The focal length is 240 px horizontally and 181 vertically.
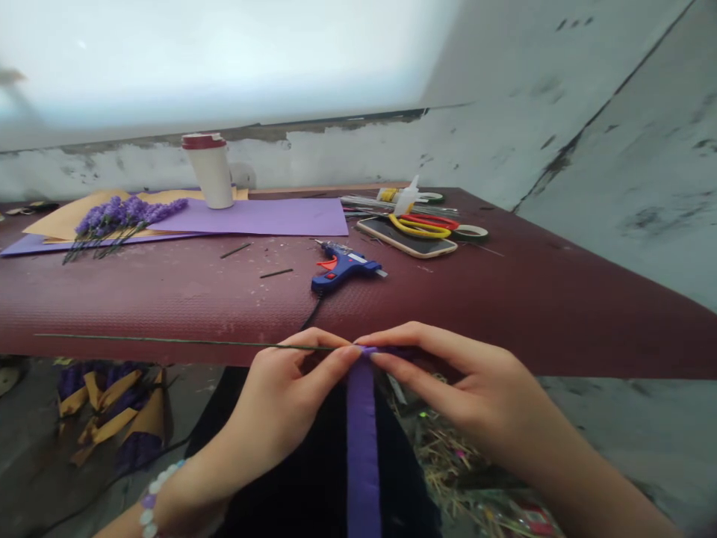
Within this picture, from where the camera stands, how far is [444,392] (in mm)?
169

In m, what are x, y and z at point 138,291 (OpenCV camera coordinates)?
(-0.294, 0.043, 0.248)

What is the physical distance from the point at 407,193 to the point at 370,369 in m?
0.45

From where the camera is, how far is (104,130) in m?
0.43

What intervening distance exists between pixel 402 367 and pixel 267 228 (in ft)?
1.25

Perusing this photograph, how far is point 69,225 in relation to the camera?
0.32 meters

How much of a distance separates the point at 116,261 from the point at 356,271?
0.40 m

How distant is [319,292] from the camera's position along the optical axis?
0.29 m

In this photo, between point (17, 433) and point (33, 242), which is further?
point (17, 433)

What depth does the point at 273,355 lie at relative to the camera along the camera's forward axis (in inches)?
6.24

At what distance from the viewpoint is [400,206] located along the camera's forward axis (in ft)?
1.78

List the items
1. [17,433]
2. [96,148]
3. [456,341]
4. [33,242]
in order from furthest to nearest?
[17,433] → [96,148] → [33,242] → [456,341]

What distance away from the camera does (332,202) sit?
0.57 m

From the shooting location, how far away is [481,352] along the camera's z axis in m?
0.17

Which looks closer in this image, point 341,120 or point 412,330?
point 412,330

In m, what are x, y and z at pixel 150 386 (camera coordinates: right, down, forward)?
(-0.819, 0.651, 0.747)

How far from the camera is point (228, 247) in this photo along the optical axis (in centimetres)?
37.1

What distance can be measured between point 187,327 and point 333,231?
33.2 centimetres

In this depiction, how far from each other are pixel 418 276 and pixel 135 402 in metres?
1.08

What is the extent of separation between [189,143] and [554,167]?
104.3 centimetres

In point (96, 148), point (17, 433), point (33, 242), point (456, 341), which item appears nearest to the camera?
point (456, 341)

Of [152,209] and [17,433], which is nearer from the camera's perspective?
[152,209]

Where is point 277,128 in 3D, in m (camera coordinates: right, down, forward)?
(-0.204, -0.493, 0.592)
